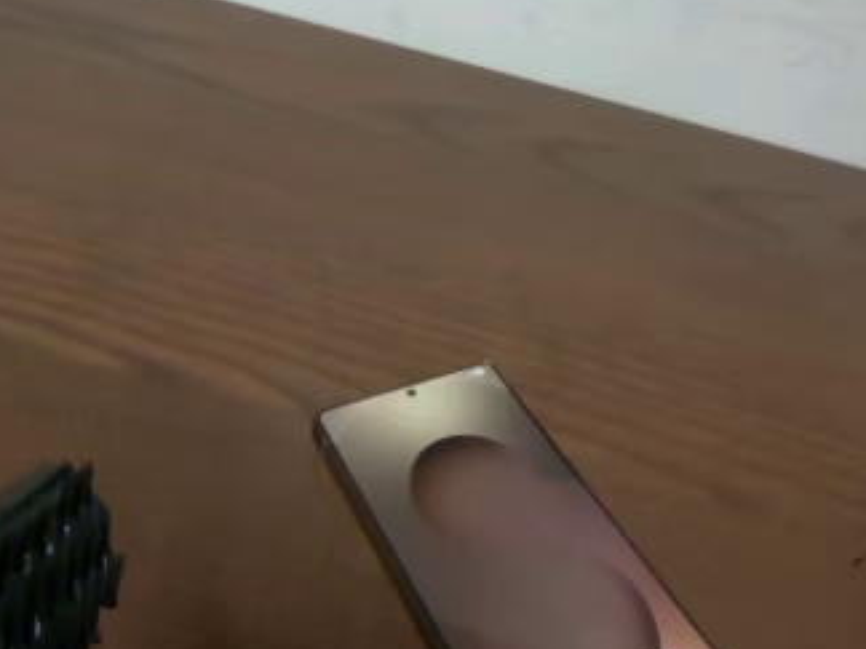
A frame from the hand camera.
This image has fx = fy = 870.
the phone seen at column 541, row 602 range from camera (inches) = 10.4
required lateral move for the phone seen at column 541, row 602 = right
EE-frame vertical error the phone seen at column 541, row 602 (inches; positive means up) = -6.0
